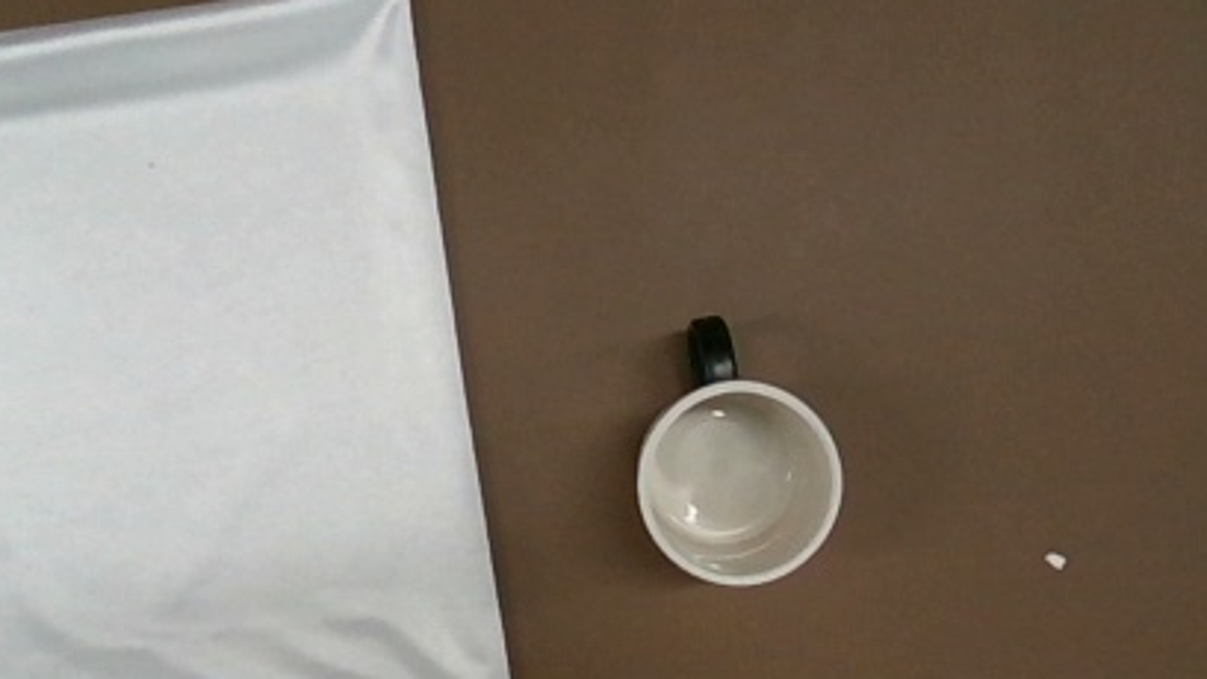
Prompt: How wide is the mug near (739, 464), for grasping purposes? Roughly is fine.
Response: 10 cm

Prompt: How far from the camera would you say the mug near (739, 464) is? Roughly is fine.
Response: 61 cm

